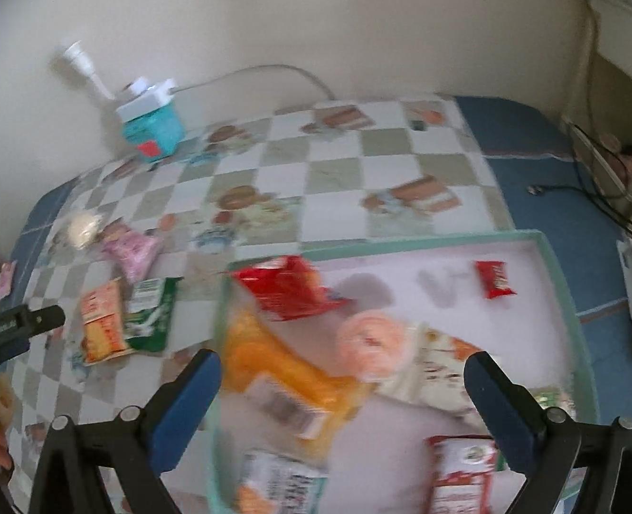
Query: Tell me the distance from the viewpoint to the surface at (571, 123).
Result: Approx. 33 centimetres.
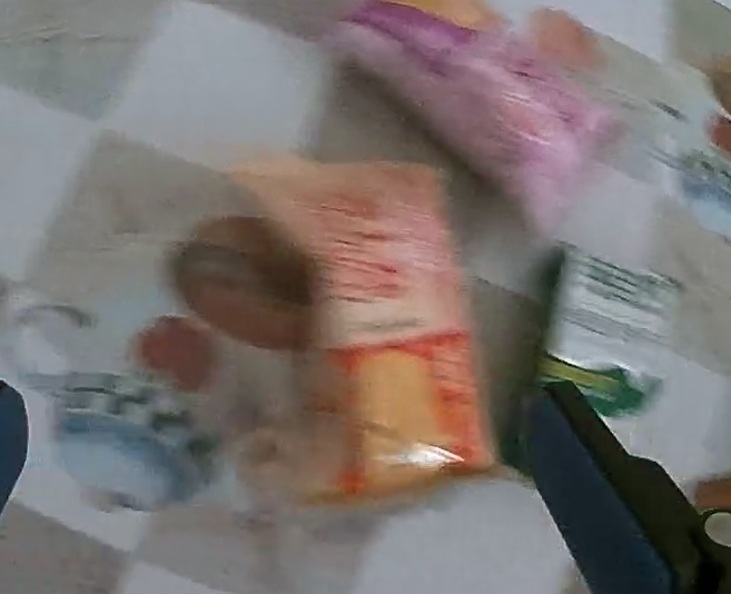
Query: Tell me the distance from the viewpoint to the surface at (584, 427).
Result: Approx. 10 centimetres.
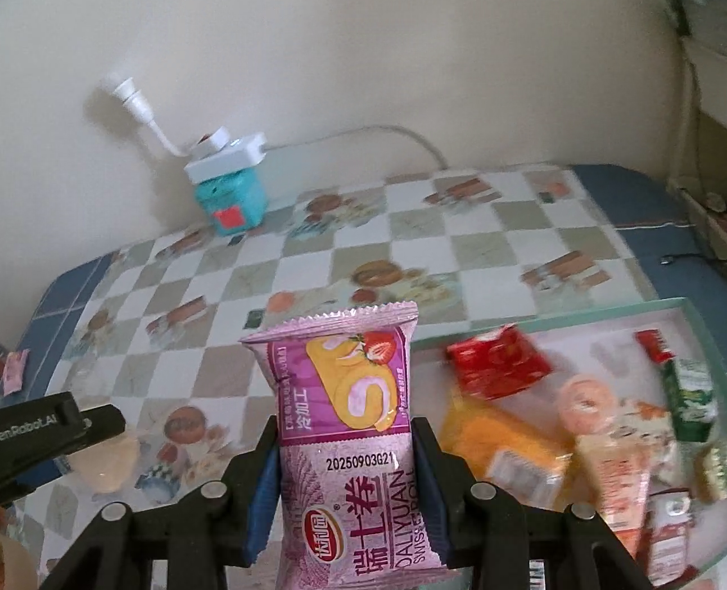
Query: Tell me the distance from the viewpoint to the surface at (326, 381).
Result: Approx. 10 centimetres.
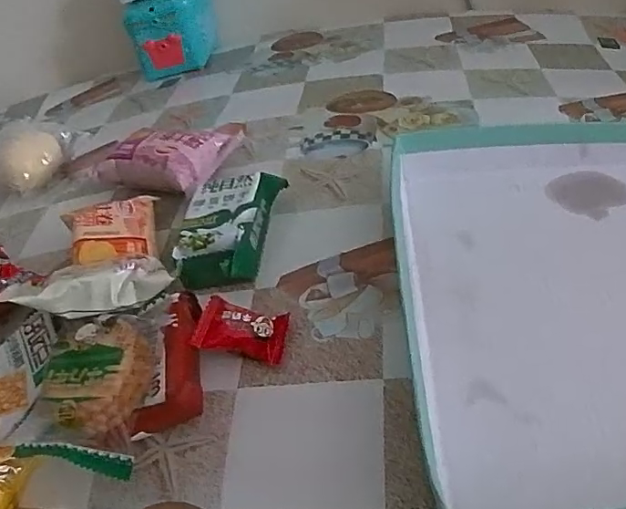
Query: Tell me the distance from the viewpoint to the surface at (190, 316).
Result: Approx. 25 centimetres.
